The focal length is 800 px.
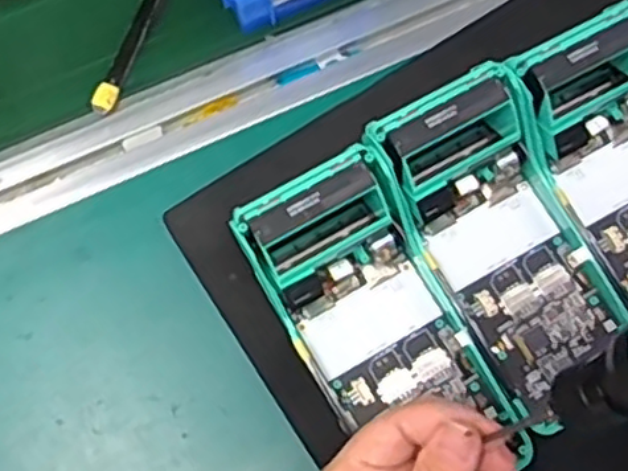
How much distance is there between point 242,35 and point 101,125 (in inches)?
3.81

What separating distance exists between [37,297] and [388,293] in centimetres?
18.7

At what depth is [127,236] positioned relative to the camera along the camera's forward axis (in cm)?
43.7

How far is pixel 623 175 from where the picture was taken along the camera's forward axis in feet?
1.398

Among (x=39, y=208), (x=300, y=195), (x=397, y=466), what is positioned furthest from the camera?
(x=39, y=208)

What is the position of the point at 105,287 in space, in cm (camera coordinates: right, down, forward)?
(-11.1, 2.8, 43.3)

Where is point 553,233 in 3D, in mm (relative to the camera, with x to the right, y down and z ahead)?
(125, -1, 418)

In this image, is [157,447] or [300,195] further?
[157,447]

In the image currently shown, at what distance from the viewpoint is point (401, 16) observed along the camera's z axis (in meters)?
0.484

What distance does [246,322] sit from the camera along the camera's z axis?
1.380 ft

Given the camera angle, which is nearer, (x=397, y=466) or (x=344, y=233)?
(x=397, y=466)

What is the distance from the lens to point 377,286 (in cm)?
41.0

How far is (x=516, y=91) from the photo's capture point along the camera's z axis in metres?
0.387

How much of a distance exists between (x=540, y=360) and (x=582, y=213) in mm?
82

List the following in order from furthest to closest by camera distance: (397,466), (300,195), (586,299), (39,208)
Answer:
(39,208) → (586,299) → (300,195) → (397,466)

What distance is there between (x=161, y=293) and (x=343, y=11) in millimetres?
199

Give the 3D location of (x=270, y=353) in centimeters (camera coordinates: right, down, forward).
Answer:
(-2.3, 6.1, 41.7)

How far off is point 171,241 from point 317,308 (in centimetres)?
8.9

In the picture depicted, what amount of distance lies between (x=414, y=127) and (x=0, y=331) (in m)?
0.242

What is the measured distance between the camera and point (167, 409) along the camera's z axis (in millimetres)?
415

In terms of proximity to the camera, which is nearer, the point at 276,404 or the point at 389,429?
the point at 389,429

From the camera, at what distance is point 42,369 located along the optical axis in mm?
422

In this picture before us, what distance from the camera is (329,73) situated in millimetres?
480
